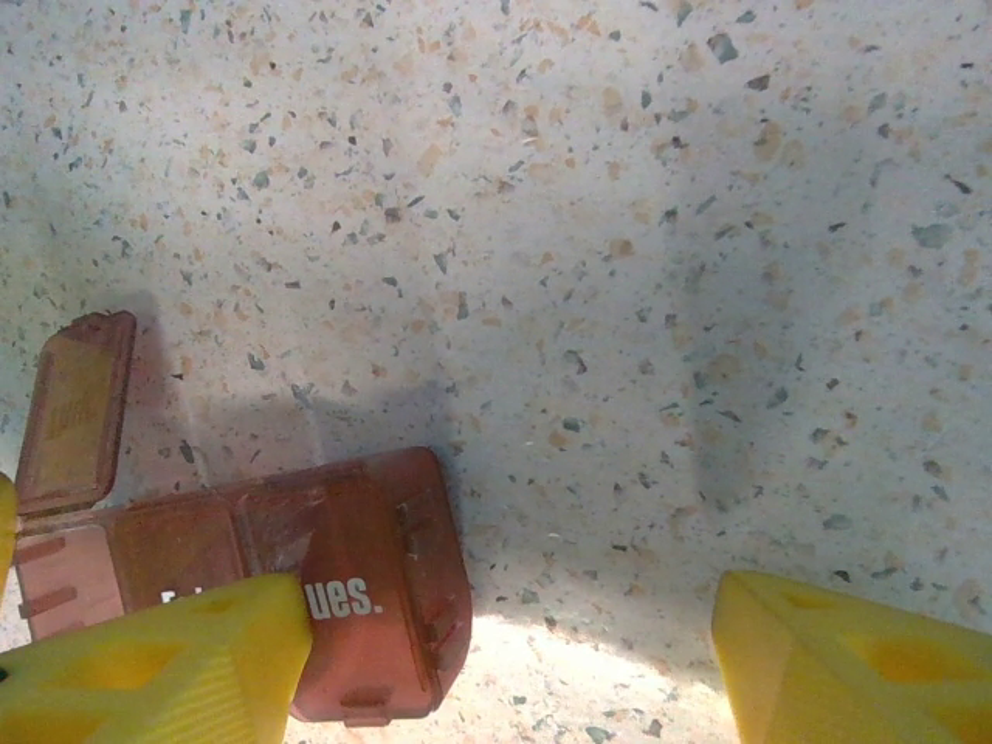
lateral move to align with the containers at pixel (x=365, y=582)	0.021m left.
